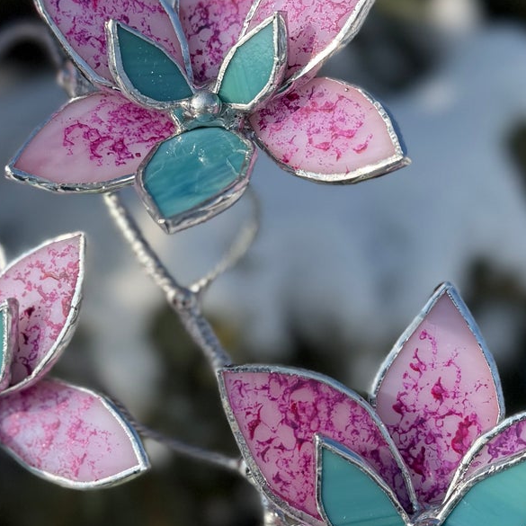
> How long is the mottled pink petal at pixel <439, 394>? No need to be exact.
2 in.
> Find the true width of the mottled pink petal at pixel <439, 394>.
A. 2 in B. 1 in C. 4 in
B.
